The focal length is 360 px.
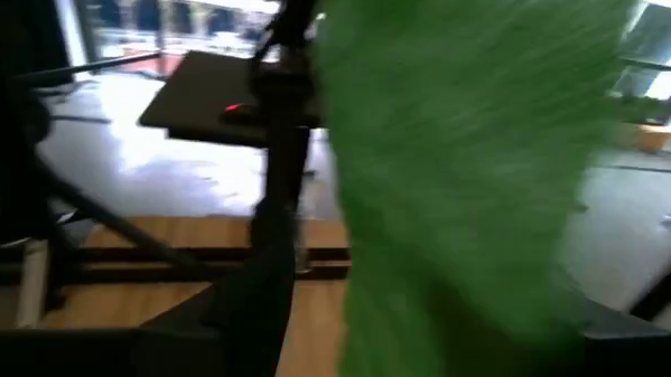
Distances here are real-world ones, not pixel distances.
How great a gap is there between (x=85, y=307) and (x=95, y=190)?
157.7 centimetres

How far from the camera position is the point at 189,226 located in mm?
812

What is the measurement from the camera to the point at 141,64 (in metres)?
3.058

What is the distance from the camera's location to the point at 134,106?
2742mm

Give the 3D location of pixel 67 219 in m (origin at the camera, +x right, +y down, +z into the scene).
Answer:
(-0.452, 0.053, 0.610)

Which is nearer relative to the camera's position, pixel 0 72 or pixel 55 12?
pixel 0 72

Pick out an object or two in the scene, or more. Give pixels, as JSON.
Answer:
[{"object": "blurred green strip", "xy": [457, 157]}]

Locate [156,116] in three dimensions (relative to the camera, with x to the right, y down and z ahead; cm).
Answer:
(-45.1, -18.0, 91.3)

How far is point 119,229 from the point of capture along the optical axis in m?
0.604

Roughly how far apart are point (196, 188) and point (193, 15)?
1.714m

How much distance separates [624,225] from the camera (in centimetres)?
260.6

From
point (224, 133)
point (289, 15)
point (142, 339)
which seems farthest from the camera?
point (224, 133)

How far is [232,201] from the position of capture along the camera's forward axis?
2038 mm

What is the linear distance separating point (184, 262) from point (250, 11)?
285.6cm

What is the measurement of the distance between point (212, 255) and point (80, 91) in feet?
9.222

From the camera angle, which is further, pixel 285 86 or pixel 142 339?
pixel 285 86

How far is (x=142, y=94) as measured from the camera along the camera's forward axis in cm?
291.1

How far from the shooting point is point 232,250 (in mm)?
760
